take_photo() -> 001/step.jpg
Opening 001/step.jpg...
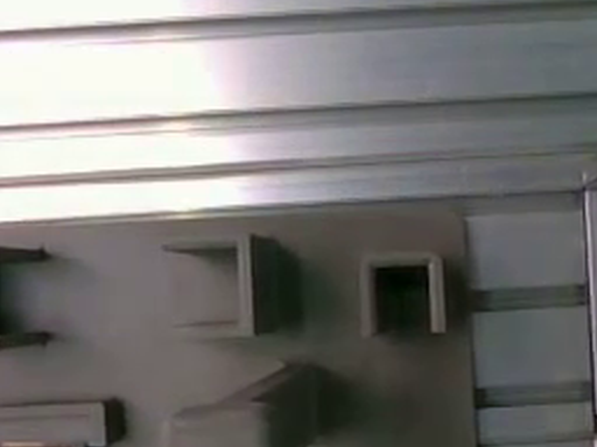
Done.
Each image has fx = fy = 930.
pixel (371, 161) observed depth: 386 mm
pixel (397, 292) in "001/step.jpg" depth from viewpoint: 362 mm
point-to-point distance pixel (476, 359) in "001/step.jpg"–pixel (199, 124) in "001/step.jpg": 151 mm
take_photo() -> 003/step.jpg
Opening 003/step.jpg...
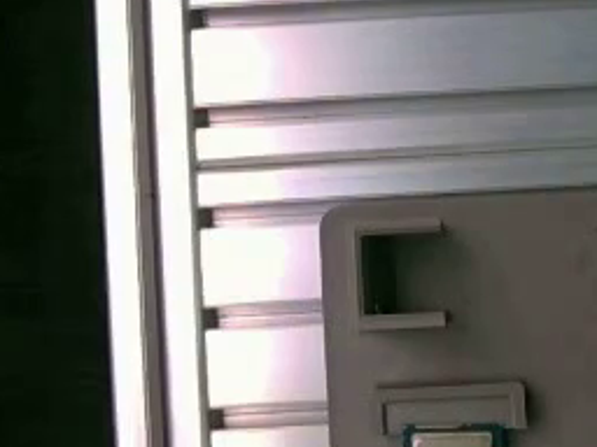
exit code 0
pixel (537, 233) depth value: 350 mm
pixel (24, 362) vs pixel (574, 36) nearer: pixel (574, 36)
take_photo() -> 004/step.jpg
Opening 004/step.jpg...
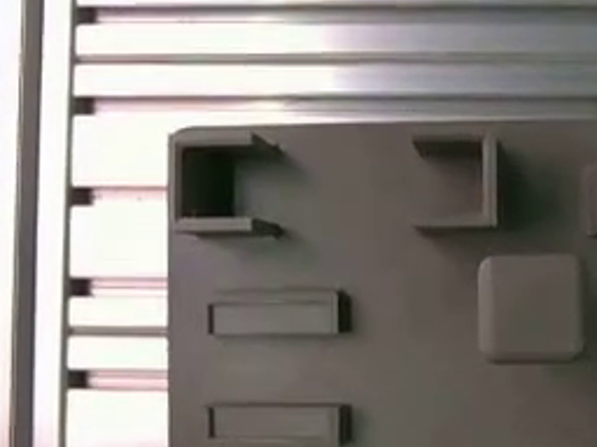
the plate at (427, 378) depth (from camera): 380 mm
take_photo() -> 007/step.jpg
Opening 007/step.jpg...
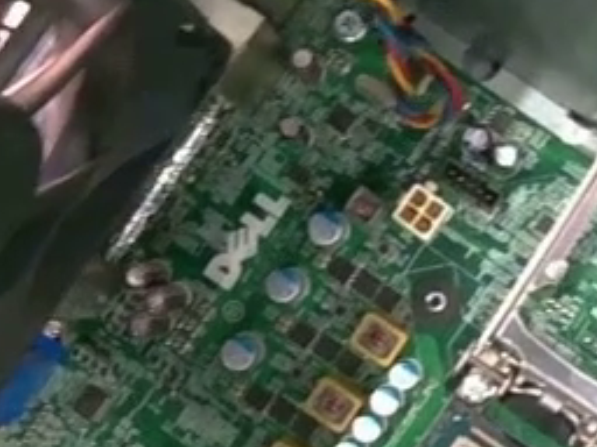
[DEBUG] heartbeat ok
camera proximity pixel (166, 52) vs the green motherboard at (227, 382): pixel (166, 52)
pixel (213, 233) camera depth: 232 mm
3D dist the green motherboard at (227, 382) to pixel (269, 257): 32 mm
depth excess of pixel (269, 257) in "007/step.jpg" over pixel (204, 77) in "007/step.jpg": 55 mm
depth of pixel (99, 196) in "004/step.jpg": 430 mm
